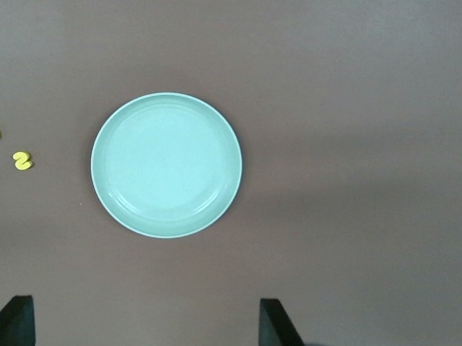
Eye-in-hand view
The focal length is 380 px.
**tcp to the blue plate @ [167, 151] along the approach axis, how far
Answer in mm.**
Approximately 362 mm.

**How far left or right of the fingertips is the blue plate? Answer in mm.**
Right 4 mm.

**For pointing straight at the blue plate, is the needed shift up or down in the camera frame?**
Up.

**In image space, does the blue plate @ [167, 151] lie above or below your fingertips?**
Above.

